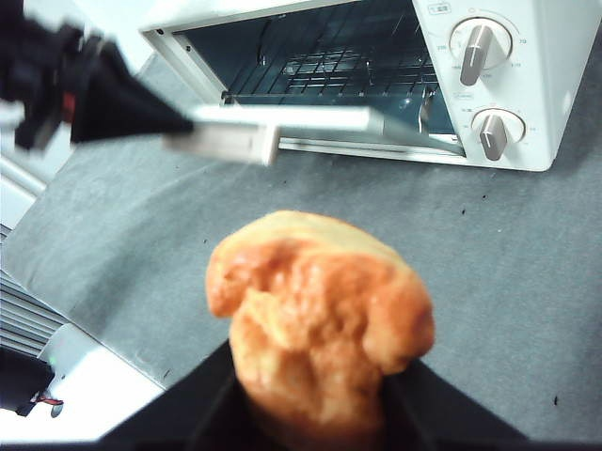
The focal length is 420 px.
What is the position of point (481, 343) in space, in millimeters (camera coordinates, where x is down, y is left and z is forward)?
(88, -127, 314)

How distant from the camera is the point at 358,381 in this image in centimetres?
7.9

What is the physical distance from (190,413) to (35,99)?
1.035 feet

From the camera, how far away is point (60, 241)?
0.676 m

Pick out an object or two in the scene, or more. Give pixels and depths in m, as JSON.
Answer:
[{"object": "golden-brown bread", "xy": [320, 310], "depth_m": 0.078}, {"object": "oven", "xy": [555, 85], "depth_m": 0.285}]

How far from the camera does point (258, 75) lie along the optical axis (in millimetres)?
508

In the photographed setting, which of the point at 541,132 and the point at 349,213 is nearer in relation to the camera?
the point at 541,132

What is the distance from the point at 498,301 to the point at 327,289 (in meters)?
0.286

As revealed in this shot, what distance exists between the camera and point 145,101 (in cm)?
33.3

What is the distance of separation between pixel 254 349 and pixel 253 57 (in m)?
0.478

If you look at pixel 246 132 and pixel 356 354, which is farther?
pixel 246 132

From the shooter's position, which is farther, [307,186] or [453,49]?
[307,186]

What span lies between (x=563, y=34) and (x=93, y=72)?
32.4cm

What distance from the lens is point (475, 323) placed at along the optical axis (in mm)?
323

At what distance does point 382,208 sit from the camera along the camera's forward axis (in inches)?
16.54

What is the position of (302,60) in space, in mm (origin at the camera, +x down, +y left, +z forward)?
(-199, 8, 516)

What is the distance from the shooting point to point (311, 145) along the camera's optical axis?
478mm

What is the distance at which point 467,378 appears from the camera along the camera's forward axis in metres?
0.306
